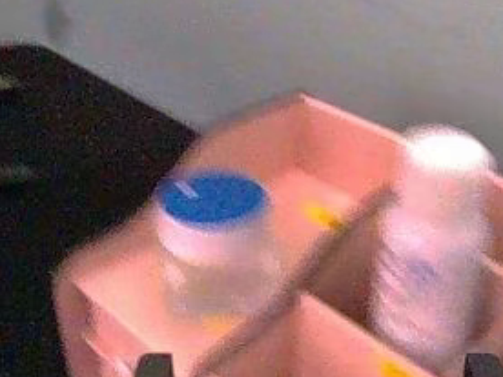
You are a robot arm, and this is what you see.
the bottle located at <432, 230> width: 42 millimeters.
the bottle located at <432, 230> length: 103 millimeters.
